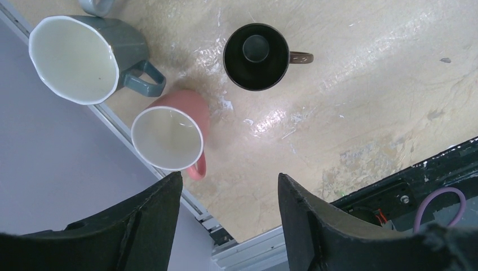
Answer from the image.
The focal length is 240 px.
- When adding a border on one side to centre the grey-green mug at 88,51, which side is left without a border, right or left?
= right
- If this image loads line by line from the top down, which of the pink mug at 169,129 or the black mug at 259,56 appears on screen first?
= the black mug
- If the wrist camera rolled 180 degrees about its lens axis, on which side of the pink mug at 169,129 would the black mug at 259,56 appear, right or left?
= left
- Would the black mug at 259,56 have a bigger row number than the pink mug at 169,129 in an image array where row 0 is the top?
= no
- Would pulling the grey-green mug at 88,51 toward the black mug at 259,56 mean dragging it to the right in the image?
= yes
